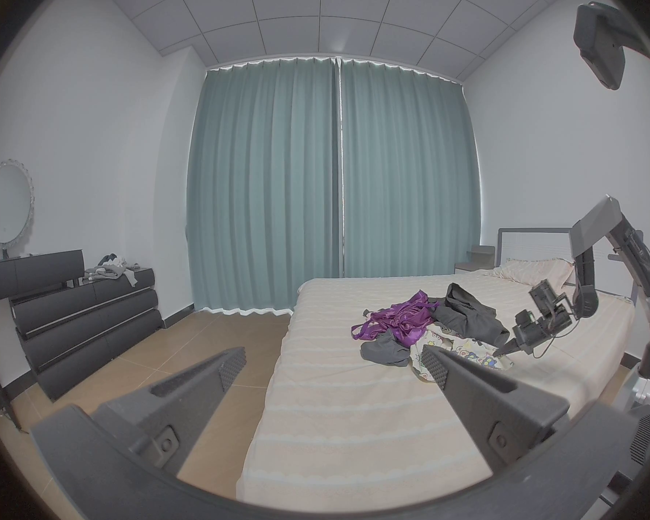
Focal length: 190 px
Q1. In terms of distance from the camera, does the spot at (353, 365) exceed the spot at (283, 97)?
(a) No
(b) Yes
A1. (a)

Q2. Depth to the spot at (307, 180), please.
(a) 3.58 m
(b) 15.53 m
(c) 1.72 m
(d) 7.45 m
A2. (c)

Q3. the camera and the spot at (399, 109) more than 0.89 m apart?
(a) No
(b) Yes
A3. (b)

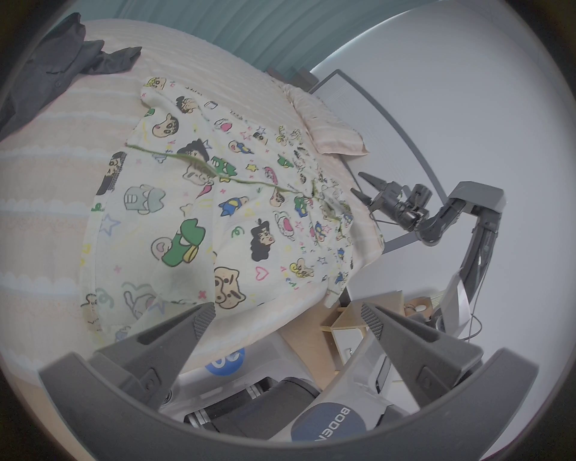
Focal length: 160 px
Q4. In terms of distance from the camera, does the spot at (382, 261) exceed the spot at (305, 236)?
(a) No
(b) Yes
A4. (b)

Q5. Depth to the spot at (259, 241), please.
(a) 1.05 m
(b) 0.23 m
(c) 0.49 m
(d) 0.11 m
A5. (b)

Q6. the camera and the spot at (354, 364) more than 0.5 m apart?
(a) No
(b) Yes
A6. (a)

